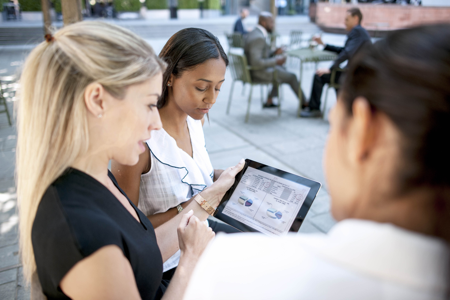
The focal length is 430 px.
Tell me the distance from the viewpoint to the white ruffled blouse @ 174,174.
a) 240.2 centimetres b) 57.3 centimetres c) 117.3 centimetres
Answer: c
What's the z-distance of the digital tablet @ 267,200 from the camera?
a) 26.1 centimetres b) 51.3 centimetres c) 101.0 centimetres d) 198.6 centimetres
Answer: c
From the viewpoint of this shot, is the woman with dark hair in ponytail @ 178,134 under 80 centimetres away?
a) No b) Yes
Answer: a
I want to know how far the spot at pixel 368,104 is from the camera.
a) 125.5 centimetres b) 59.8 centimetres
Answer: b
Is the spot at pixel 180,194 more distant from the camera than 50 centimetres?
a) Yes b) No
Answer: a
